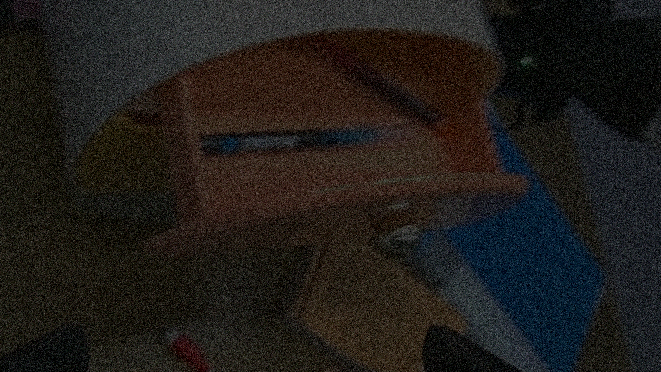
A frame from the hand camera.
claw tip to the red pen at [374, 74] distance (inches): 8.8
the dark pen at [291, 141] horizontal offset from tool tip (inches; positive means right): 0.5
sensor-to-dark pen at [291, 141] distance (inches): 11.2
